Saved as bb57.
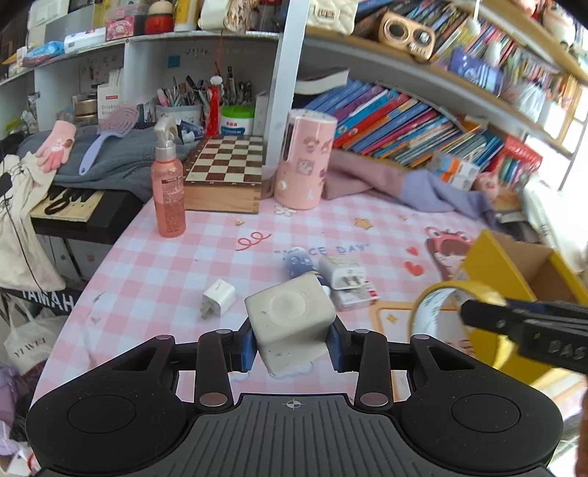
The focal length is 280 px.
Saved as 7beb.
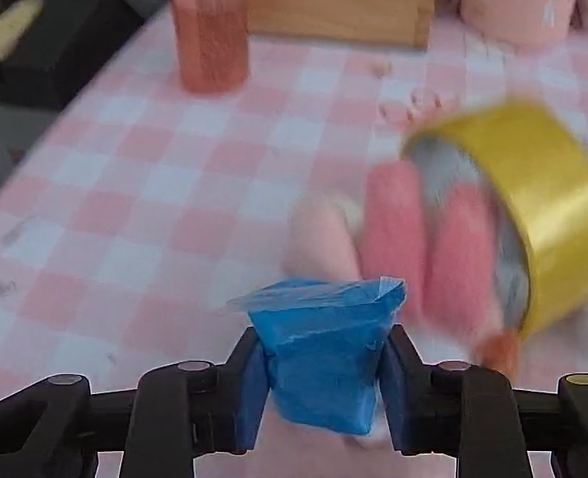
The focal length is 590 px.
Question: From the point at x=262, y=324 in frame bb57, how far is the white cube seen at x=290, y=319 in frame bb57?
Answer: 1.3 cm.

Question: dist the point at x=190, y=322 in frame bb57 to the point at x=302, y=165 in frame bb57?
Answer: 29.0 cm.

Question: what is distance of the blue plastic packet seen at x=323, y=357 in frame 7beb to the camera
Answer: 12.4 cm.

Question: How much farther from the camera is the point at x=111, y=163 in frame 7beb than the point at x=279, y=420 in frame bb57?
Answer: 24.9 cm.

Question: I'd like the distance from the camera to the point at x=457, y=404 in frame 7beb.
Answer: 9.6 cm.

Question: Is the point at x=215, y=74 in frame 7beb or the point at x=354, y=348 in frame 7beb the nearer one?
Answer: The point at x=354, y=348 in frame 7beb.

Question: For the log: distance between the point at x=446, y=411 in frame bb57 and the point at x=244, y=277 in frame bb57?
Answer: 30.4 cm.

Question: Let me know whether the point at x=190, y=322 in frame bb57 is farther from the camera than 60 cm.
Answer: No.

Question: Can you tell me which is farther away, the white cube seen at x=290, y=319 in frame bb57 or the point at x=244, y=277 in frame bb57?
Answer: The point at x=244, y=277 in frame bb57.

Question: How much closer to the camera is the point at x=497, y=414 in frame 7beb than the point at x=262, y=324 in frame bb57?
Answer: 3.5 cm.

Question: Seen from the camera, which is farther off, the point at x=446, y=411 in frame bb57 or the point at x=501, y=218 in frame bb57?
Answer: The point at x=501, y=218 in frame bb57.

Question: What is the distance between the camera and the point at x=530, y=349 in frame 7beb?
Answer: 22.8 cm.

